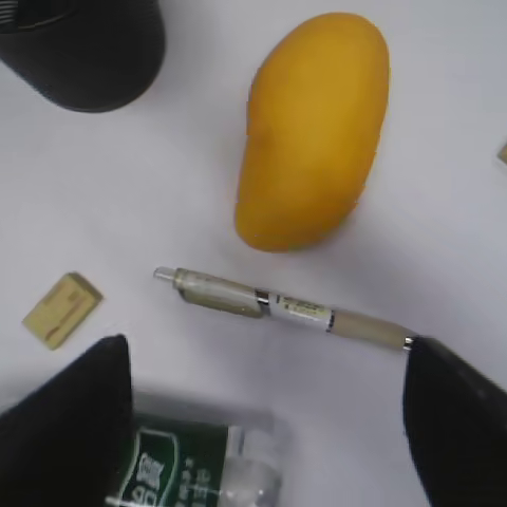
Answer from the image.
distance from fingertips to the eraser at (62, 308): 16.3 cm
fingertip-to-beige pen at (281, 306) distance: 14.0 cm
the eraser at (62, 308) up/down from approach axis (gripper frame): 5.2 cm down
